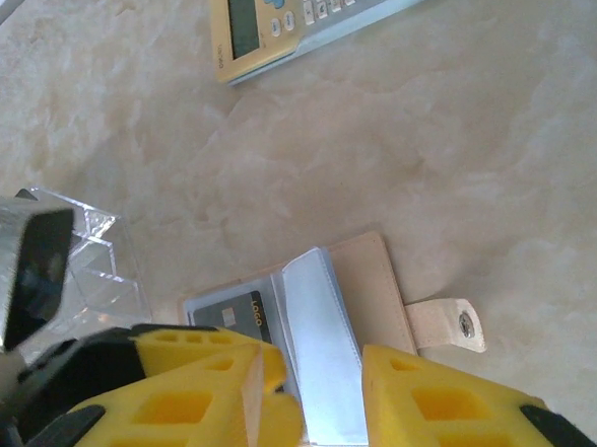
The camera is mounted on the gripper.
Out of the dark credit card at column 227, row 316 and the yellow-and-blue calculator at column 321, row 8, the one positioned farther from the gripper's fingertips is the yellow-and-blue calculator.
If the robot picked up the dark credit card at column 227, row 316, it would carry it to the pale blue inner leaf at column 321, row 312 by moving it to the right in the frame.
